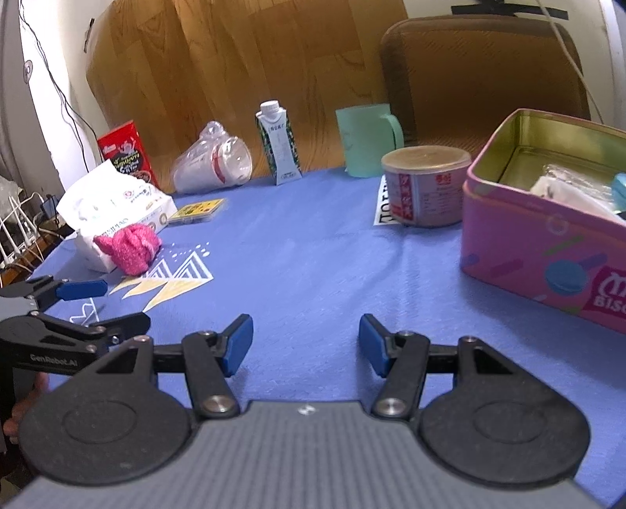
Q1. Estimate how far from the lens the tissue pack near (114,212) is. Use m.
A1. 0.35 m.

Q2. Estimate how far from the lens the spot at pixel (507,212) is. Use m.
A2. 0.13 m.

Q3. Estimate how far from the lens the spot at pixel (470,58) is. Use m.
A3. 0.31 m.

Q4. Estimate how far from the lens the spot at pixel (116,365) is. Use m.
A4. 0.07 m.

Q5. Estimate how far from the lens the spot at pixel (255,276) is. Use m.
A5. 0.24 m.

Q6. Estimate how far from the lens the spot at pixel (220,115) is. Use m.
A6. 0.54 m.

